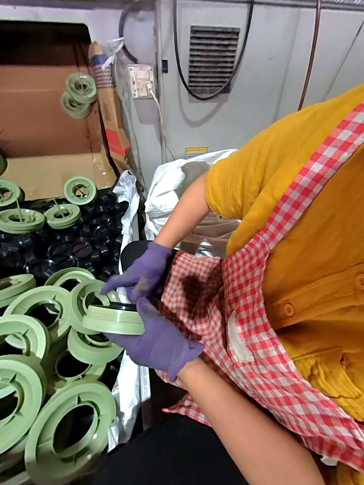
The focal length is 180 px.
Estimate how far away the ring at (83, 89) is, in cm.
85.2
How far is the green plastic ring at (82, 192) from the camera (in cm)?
82.3
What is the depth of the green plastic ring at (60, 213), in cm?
74.4
